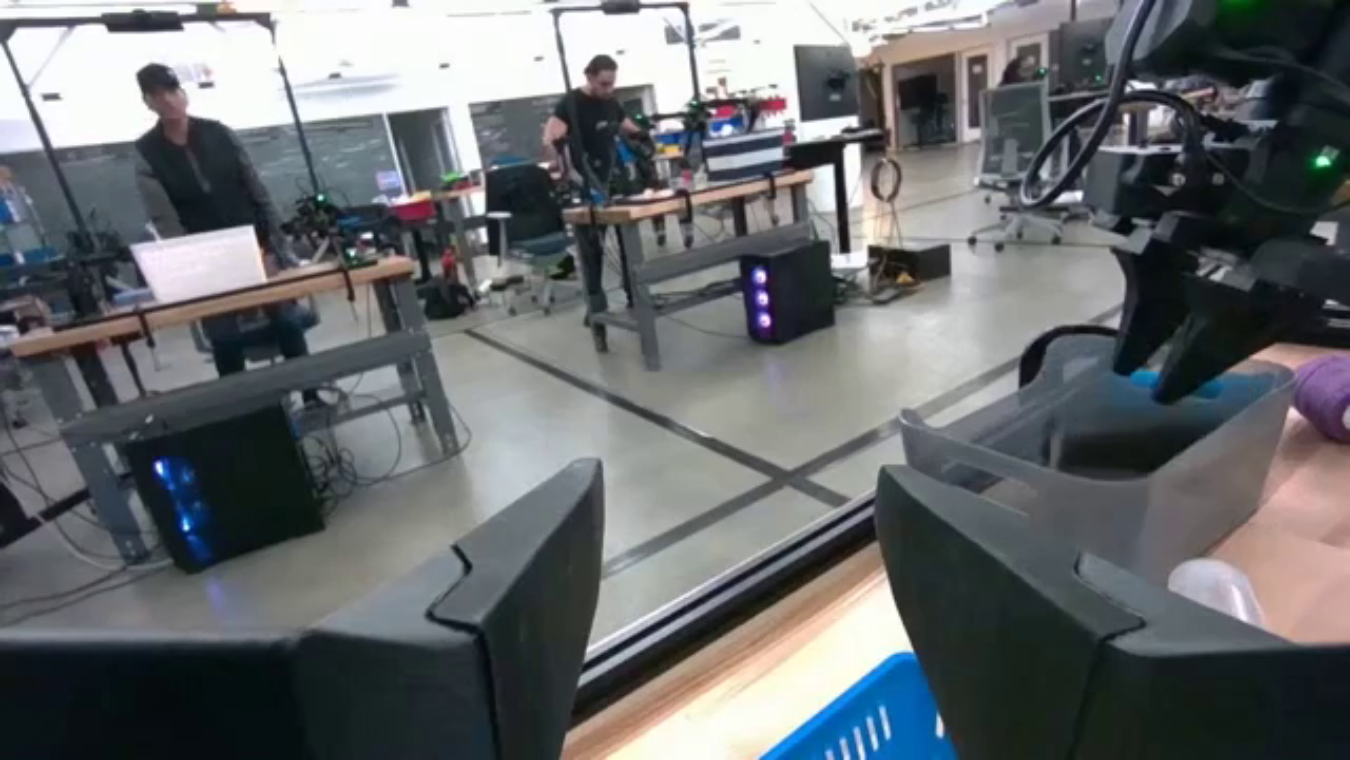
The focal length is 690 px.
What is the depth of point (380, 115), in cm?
422.2
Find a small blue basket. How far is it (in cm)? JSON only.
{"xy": [878, 725], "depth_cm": 24.2}
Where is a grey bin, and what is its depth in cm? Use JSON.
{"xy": [1135, 488], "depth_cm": 29.7}
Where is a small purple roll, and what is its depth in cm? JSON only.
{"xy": [1315, 370], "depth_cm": 47.2}
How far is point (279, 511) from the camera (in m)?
2.340
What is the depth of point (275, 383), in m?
2.317
